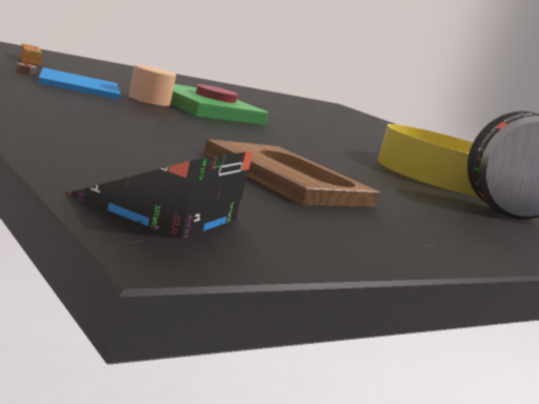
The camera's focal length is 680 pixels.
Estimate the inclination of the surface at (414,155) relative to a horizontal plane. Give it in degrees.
90 deg
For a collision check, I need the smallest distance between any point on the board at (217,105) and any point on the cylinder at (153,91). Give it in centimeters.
0.5cm
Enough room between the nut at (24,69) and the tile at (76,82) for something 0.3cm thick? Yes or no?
yes
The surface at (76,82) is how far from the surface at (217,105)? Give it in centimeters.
13.7cm
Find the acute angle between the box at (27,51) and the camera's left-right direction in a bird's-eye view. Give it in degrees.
68 deg
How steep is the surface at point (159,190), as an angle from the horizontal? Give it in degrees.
90 deg
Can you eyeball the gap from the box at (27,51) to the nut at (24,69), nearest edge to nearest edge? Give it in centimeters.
7.0cm
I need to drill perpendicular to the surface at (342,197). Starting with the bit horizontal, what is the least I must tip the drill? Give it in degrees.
0 deg
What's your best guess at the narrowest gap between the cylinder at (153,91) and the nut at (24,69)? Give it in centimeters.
9.1cm
